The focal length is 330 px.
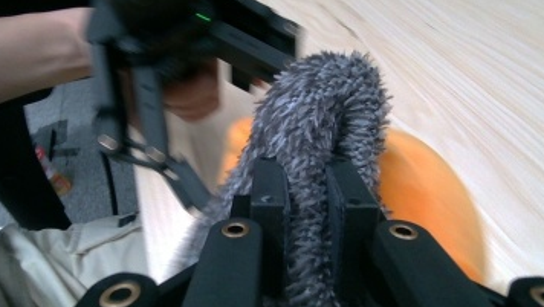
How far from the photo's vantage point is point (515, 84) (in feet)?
0.974

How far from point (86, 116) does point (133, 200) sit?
55.1cm

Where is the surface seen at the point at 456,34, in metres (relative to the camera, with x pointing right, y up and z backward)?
(0.196, 0.127, -0.354)

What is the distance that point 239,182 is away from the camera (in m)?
0.095

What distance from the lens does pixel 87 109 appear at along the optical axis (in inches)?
55.72

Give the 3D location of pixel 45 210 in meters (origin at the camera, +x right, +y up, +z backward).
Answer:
(-0.313, -0.078, -0.451)

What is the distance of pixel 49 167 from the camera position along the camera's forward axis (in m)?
1.078

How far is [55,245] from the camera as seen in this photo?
0.363m

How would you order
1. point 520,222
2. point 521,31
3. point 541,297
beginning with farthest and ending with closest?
point 521,31 → point 520,222 → point 541,297

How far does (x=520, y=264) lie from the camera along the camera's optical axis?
0.201 meters

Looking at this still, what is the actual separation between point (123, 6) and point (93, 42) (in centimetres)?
2.6

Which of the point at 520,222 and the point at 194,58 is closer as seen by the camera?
the point at 194,58

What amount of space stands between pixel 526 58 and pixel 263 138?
340mm

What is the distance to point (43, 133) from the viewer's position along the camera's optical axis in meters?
1.331

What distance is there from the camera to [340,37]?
0.376 meters

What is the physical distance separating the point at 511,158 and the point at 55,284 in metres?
0.406

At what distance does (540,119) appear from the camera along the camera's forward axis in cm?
26.9

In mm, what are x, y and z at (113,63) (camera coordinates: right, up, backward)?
(-79, 45, -165)

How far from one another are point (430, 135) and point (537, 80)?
12.1 centimetres

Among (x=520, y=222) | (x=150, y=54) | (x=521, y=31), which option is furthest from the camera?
(x=521, y=31)

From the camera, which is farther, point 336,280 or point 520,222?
point 520,222

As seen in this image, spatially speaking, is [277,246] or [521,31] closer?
[277,246]

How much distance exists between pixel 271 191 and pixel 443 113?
0.258 metres
